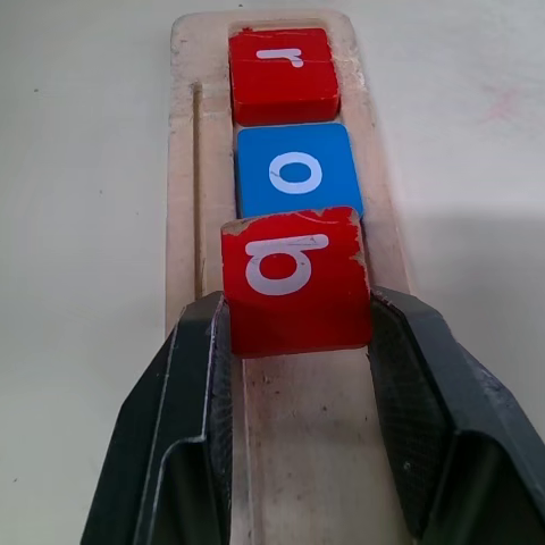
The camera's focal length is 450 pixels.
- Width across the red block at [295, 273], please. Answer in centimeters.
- 3.0 cm wide.
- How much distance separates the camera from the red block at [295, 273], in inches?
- Approximately 3.7 in.
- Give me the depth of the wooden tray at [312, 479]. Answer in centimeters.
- Somewhere near 9.0 cm.
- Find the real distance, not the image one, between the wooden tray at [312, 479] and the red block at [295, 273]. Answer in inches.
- It's about 1.7 in.
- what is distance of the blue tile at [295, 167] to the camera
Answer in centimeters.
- Somewhere near 11.5 cm.
